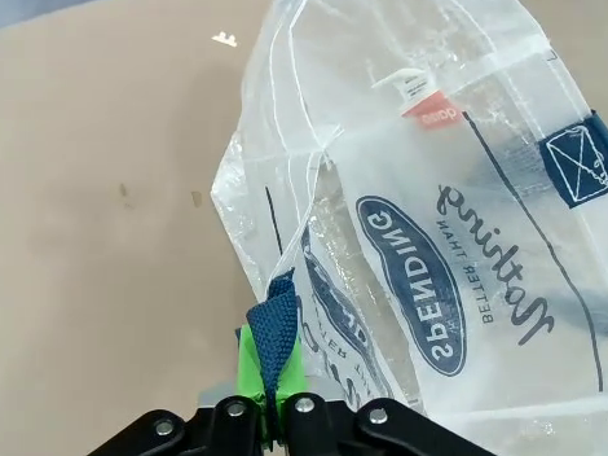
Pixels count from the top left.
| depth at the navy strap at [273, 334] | 12.8cm |
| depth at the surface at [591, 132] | 17.9cm |
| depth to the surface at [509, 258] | 24.3cm |
